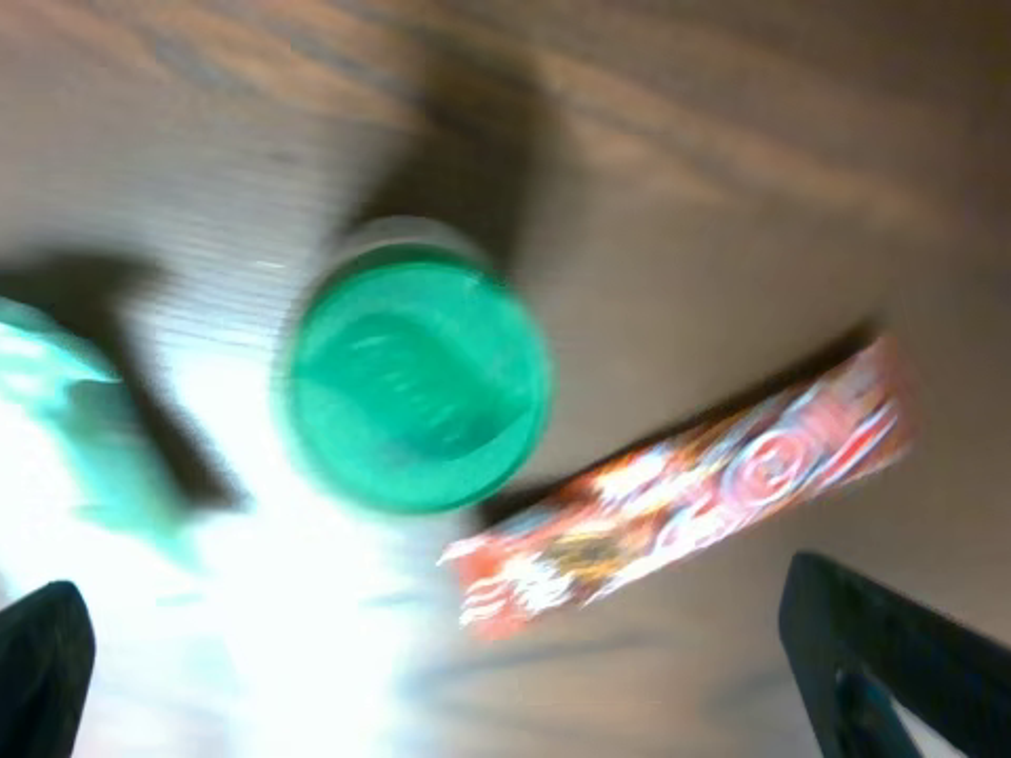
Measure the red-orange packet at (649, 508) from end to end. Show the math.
Real span ~ 17.9 cm
Endpoints: (463, 594), (901, 393)
Apparent span = sqrt((901 - 463)**2 + (594 - 393)**2) = 482 px
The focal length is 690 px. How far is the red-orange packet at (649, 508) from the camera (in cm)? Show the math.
Distance = focal length * real span / apparent span = 690 * 17.9 / 482 = 25.6 cm
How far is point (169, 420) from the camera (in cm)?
25.3
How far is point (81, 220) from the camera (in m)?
0.227
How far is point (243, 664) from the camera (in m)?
0.292
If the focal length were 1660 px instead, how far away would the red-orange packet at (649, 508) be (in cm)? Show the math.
Distance = focal length * real span / apparent span = 1660 * 17.9 / 482 = 61.6 cm
